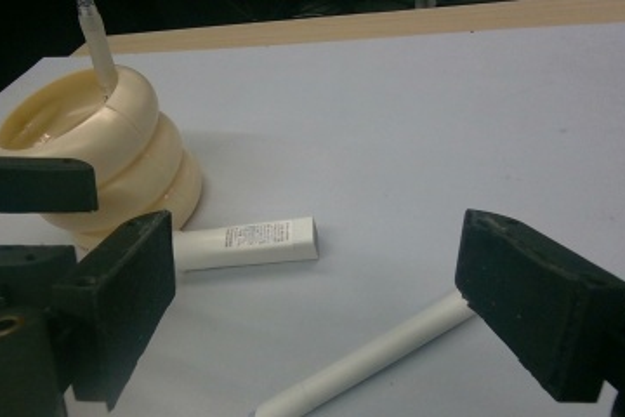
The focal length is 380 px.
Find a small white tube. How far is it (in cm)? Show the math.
Location: (448, 311)
Edges: (354, 351), (368, 375)
Span in pixels = sqrt((368 - 354)^2 + (375 - 351)^2) = 28 px
Real span: about 1.2 cm
Distance from the camera = focal length * real span / span in pixels = 380 * 1.2 / 28 = 16.3 cm
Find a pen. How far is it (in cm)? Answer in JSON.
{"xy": [91, 19], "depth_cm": 20.2}
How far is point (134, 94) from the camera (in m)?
0.214
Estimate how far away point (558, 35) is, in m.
0.289
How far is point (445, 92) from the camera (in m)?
0.283
